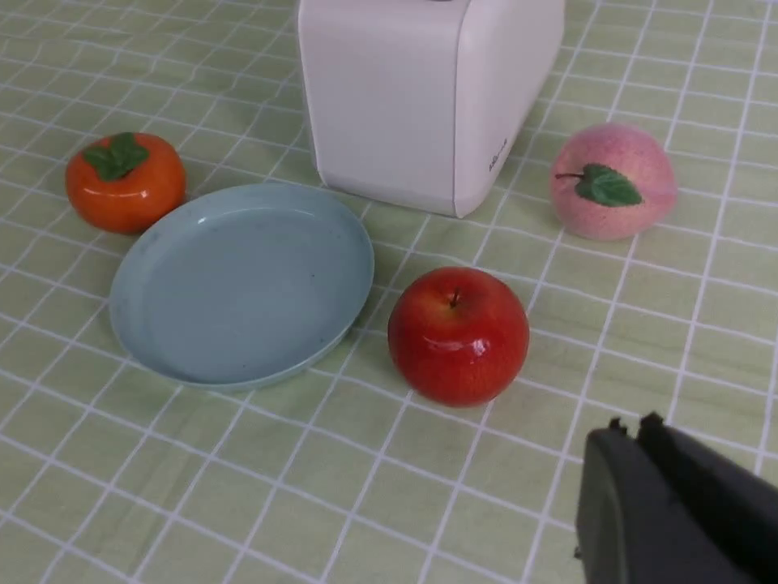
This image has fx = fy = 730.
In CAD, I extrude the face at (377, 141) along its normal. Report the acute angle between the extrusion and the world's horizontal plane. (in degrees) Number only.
1
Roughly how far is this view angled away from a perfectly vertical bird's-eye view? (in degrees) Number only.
41
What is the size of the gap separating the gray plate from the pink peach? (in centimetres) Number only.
12.5
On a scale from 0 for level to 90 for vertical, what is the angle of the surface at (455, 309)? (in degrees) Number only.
10
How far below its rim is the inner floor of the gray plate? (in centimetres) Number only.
1.6
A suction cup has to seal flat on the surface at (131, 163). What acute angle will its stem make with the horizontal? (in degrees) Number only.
76
